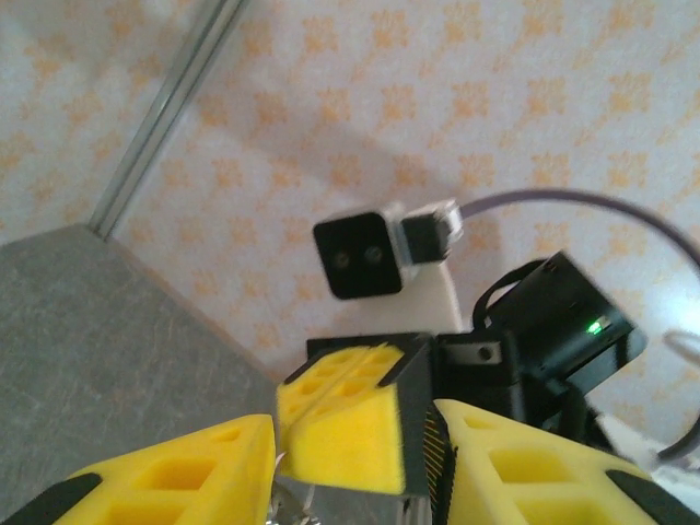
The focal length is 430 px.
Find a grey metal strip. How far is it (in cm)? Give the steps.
Pixel: (176, 88)
Opposite edges: (151, 105), (176, 120)
Span in pixels = √((176 - 151)² + (120 - 105)²) = 29 px
Actual span ≈ 4.1 cm
Depth = focal length × actual span / span in pixels = 430 × 4.1 / 29 = 60.8 cm
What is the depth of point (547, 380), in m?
0.24
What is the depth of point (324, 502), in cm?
61.3
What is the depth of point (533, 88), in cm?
54.7
